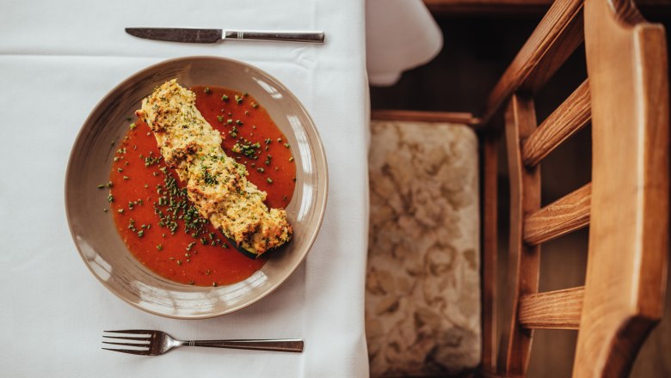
**the red tomato sauce how wide
In cm, please. A rough figure will do.**
19 cm

**Before the grasp: does the ceramic bowl fit within a 20 cm grip aperture?**
no

**The baked cheese crust — real length in cm? A rough figure will do.**
19 cm

**The baked cheese crust: how wide in cm? A rough figure will do.**
5 cm

**What's the depth of the red tomato sauce in this frame in cm? A rough figure will do.**
61 cm

